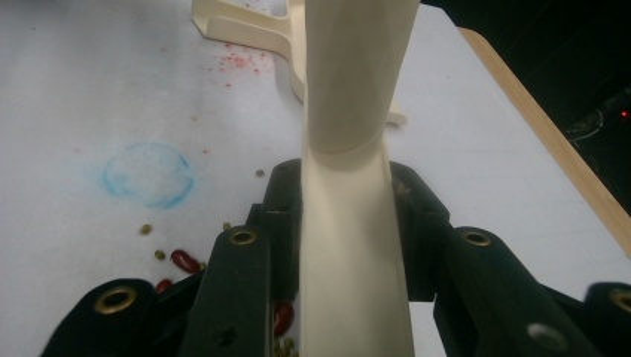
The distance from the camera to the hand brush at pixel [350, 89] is 8.6 centimeters.
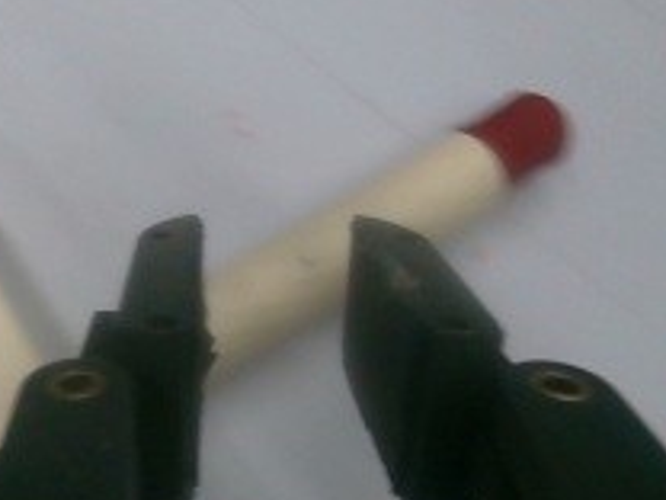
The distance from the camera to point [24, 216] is 16.2 centimeters.
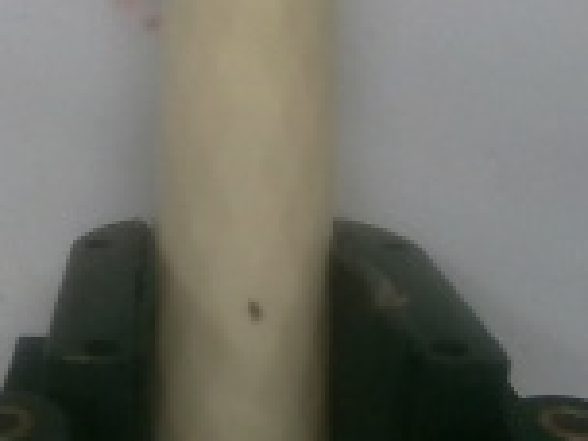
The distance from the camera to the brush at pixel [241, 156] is 9.3 centimeters.
